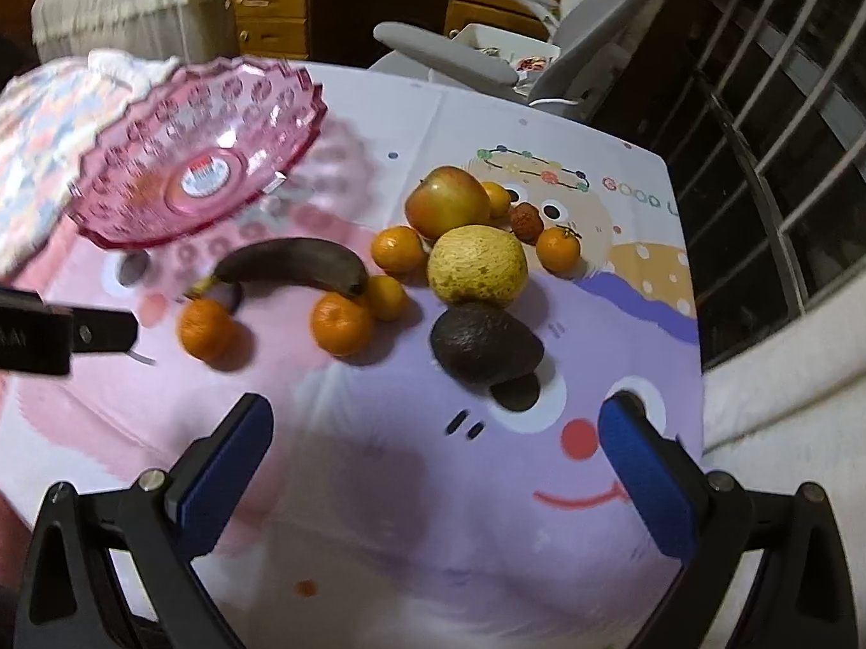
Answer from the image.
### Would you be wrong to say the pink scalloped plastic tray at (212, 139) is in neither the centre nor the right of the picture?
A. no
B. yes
A

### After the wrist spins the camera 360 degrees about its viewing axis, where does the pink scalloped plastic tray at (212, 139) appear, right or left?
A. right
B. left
B

